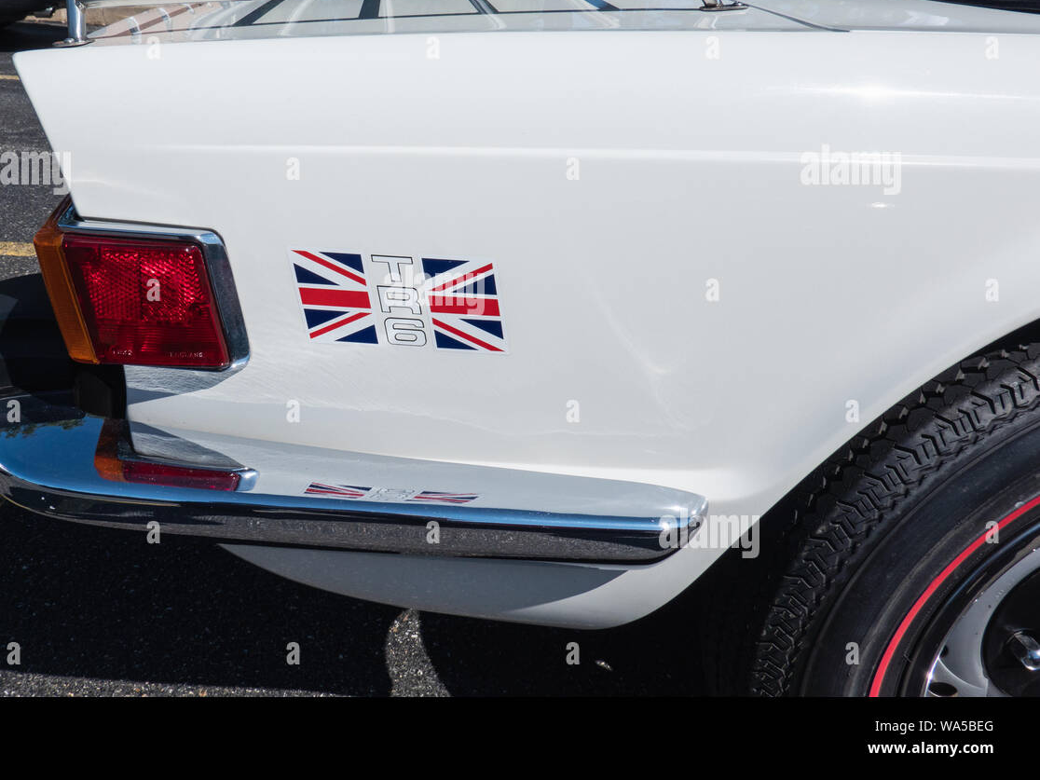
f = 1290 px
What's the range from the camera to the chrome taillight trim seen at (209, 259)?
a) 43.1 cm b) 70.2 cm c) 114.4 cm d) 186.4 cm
c

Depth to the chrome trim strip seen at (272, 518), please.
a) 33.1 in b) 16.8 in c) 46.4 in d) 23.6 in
c

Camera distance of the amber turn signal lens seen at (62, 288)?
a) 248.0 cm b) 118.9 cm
b

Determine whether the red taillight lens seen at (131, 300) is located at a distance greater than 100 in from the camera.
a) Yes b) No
b

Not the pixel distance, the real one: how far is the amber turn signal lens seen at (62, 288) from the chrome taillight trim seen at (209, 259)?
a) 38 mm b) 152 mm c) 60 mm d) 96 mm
b

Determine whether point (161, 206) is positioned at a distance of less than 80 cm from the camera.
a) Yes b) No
b

